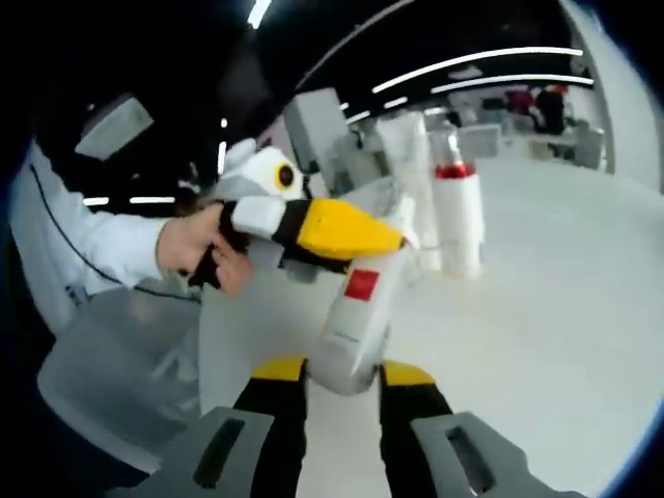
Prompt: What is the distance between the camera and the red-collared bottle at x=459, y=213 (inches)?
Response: 7.6 inches

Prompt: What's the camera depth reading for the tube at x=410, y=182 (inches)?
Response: 8.7 inches

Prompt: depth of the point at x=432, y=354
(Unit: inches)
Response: 6.6 inches

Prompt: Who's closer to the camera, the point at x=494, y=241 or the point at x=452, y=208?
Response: The point at x=452, y=208

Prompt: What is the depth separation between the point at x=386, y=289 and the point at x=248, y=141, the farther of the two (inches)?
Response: 2.9 inches

